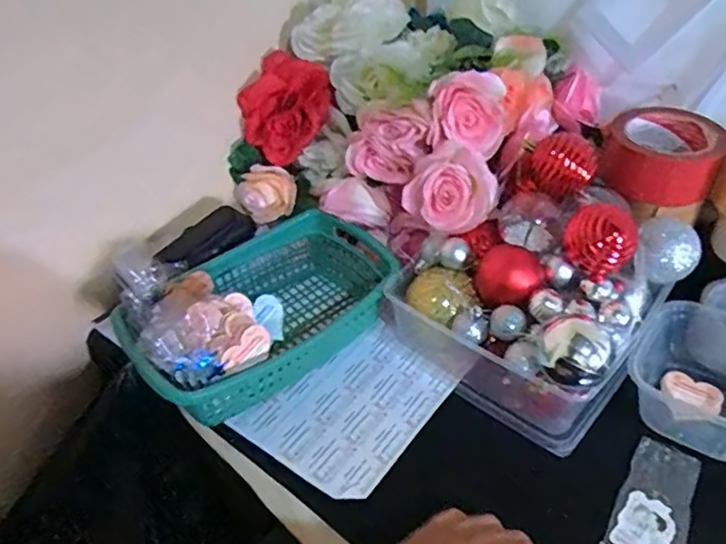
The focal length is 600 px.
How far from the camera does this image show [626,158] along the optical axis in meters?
0.578

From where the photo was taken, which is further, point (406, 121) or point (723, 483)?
point (406, 121)

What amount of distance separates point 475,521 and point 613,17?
0.513 metres

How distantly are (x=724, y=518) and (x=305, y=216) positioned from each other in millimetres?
451

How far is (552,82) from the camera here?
634 millimetres

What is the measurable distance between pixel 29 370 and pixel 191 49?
0.450m

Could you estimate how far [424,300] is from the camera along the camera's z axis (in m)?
0.527

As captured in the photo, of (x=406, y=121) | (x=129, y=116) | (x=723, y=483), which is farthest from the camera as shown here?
(x=129, y=116)

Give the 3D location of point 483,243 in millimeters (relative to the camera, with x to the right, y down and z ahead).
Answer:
(112, -27, 559)

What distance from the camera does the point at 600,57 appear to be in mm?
651

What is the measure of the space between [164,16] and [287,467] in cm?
52.0

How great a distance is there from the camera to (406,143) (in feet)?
1.850

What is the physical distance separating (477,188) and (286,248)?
0.711 ft

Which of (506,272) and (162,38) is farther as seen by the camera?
(162,38)

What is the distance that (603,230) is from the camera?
0.482 metres

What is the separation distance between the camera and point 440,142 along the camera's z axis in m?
0.553

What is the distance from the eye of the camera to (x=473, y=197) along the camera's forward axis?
0.549 metres

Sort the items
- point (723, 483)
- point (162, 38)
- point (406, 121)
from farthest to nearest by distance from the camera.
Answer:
point (162, 38) → point (406, 121) → point (723, 483)

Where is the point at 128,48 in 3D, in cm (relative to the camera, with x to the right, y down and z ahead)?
(-24.9, -23.7, 64.0)

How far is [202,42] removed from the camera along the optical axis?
0.819 m

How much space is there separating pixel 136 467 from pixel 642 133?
640mm

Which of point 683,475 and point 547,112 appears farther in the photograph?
point 547,112

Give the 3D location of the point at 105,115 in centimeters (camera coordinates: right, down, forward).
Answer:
(-24.0, -14.6, 56.2)
